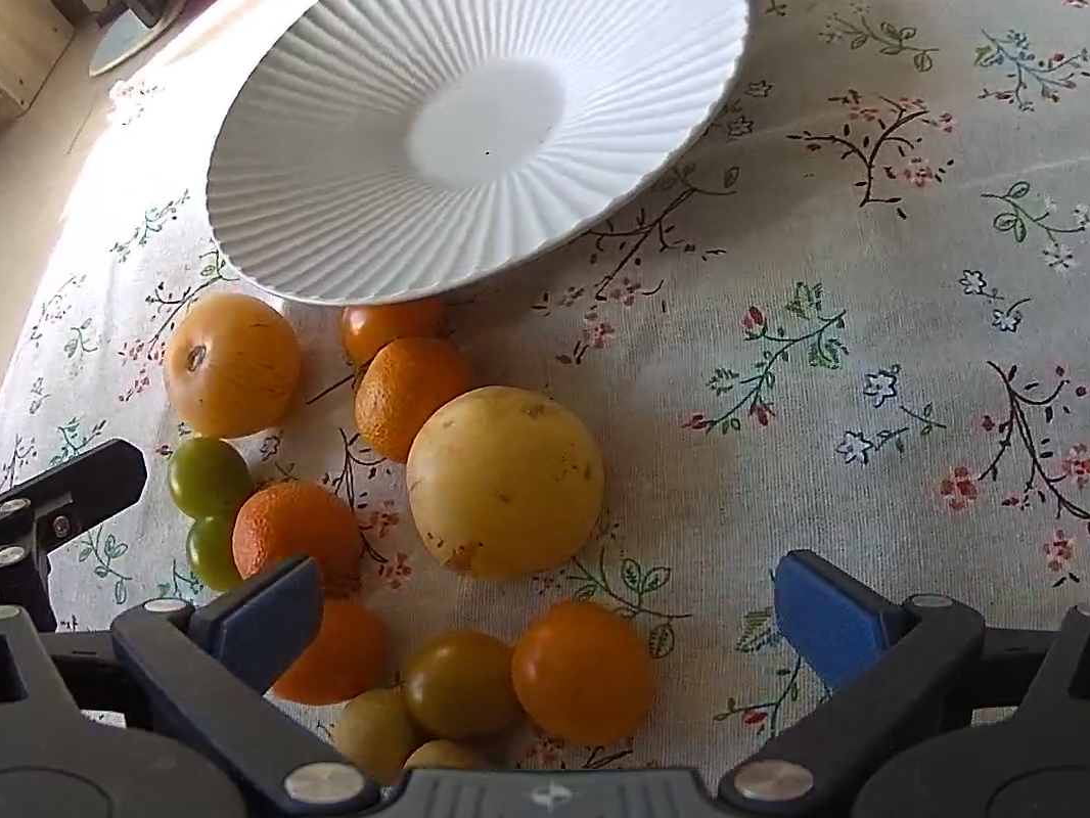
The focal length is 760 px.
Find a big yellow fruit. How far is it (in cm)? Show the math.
Position in the image: (505, 475)
Edge pixels: (407, 482), (602, 482)
Apparent size = 602 - 407 = 195 px
Actual size: about 4.8 cm
Depth = focal length * actual size / apparent size = 760 * 4.8 / 195 = 18.7 cm
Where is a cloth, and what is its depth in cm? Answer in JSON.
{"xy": [994, 305], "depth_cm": 18.5}
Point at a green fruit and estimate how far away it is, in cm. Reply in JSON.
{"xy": [210, 481], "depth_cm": 23.0}
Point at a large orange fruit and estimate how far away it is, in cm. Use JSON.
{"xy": [233, 360], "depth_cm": 23.0}
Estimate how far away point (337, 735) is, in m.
0.181
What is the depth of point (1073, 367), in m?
0.168
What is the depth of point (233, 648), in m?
0.094
